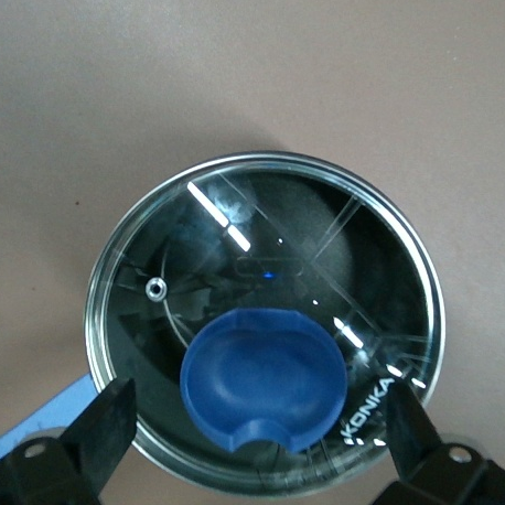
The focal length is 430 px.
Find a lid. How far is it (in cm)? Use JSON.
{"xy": [279, 235], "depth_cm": 24.3}
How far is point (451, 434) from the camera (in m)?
0.302
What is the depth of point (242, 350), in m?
0.168
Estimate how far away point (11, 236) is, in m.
0.277
